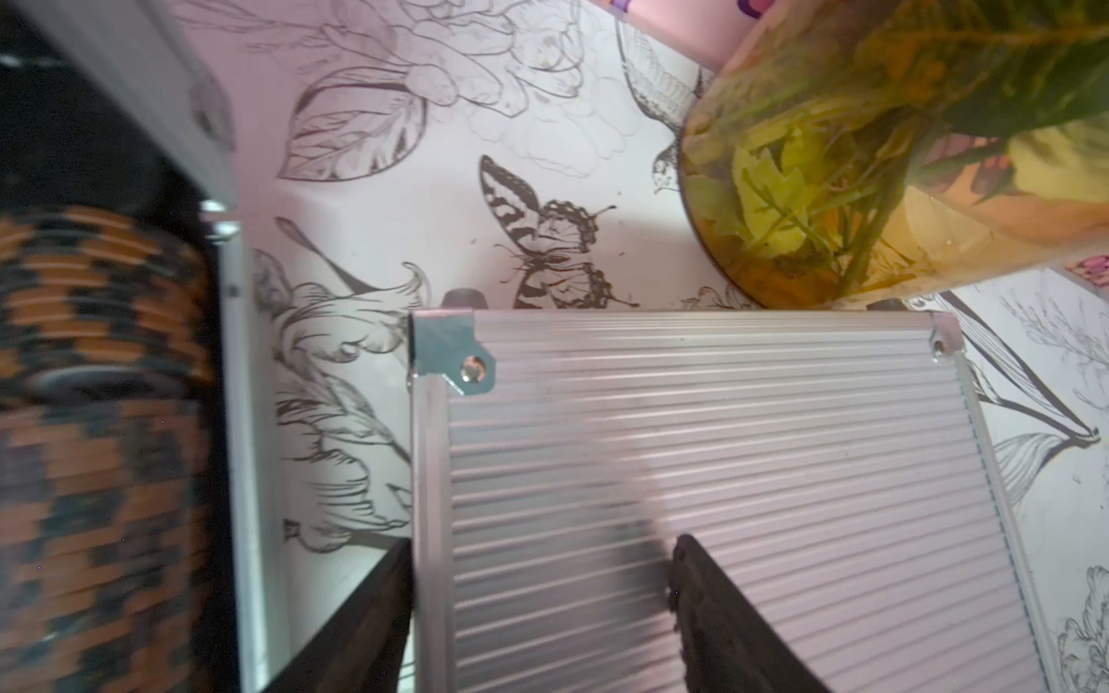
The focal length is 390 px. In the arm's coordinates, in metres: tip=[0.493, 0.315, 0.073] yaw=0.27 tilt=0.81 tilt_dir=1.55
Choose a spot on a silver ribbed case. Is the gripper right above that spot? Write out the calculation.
Silver ribbed case: at (787, 436)
Spot straight below the gripper: (547, 561)
Gap right in the picture ≈ 0.073 m
Gap up in the picture ≈ 0.030 m
Picture right, in the arm's axes = (cos(yaw), sin(yaw)) = (cos(0.27), sin(0.27)) = (0.964, 0.267)
Picture up, in the arm's axes = (-sin(yaw), cos(yaw)) = (-0.267, 0.964)
Move = gap right * picture right + gap up * picture up = 0.073 * (0.964, 0.267) + 0.030 * (-0.267, 0.964) = (0.062, 0.048) m
New position = tip + move = (0.493, 0.315) + (0.062, 0.048) = (0.555, 0.363) m
Distance to move = sqrt(0.062^2 + 0.048^2) = 0.078 m
Lined up (within 0.02 m)? 0.078 >= 0.02, so no
